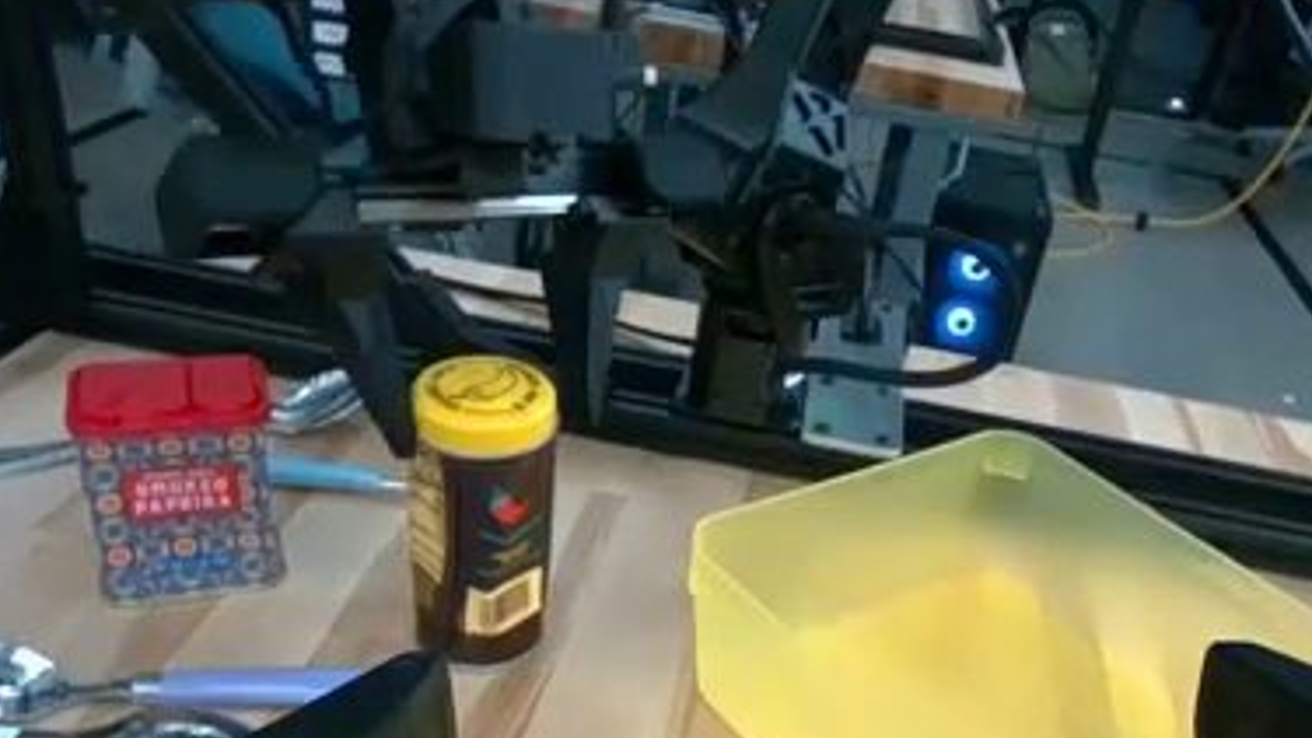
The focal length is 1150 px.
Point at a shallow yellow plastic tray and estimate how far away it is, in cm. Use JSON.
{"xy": [967, 613], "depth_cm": 49.9}
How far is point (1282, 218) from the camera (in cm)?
423.0
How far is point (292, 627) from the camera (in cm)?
42.8
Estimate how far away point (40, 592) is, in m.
0.424
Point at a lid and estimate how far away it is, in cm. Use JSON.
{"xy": [148, 396], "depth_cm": 39.7}
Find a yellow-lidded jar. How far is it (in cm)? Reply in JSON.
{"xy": [484, 400], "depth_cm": 37.1}
